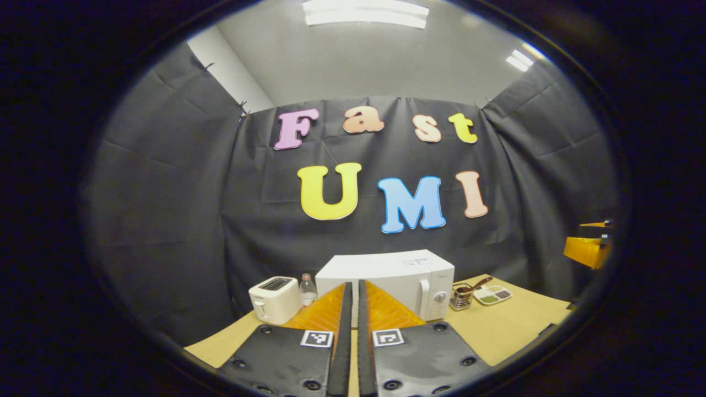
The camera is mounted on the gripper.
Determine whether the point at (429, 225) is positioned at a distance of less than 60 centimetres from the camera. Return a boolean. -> false
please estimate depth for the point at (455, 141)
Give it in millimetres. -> approx. 987 millimetres
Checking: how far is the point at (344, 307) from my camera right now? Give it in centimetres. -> approx. 9.6 centimetres
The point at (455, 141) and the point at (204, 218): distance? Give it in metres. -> approx. 1.622 metres
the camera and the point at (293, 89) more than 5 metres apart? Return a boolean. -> false
